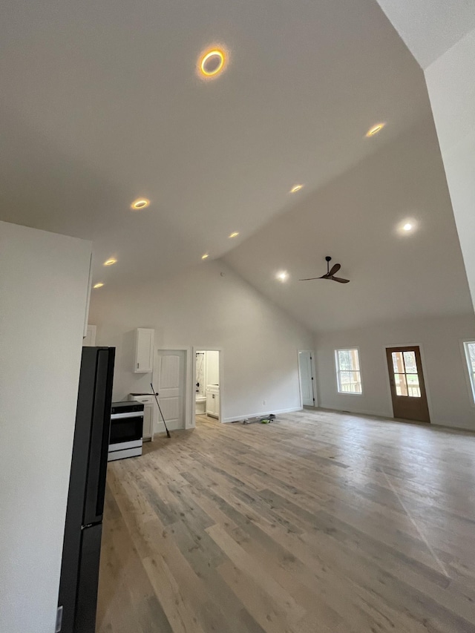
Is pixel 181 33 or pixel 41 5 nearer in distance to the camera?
pixel 41 5

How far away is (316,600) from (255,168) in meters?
3.33

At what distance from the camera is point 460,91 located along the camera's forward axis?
2.69 feet

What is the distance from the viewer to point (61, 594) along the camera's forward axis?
1344 mm

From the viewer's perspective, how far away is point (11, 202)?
5.78 feet

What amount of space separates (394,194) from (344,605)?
4724mm

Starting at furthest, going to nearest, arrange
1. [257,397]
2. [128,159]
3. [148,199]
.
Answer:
[257,397], [148,199], [128,159]

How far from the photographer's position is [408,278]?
5457 millimetres

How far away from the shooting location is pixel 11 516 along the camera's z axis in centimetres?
117

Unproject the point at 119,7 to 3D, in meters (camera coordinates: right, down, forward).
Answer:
(-0.46, -1.20, 1.02)

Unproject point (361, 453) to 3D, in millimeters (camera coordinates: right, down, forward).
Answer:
(2000, 2208, 4219)

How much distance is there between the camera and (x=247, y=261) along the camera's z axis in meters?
6.89

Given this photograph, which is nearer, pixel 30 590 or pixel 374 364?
pixel 30 590

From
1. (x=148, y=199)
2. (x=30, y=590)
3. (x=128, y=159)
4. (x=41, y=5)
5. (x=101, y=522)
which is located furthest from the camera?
(x=148, y=199)

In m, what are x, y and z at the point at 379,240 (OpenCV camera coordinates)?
(2.62, -1.40, 4.84)

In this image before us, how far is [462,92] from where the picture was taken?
2.67ft

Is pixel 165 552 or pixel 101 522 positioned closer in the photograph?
pixel 101 522

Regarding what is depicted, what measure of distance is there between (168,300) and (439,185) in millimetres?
5335

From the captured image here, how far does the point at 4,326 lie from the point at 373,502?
138 inches

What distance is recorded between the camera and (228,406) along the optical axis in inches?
266

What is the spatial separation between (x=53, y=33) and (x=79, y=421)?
5.73ft

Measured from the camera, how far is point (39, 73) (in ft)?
3.72

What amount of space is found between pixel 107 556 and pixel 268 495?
1.62 metres
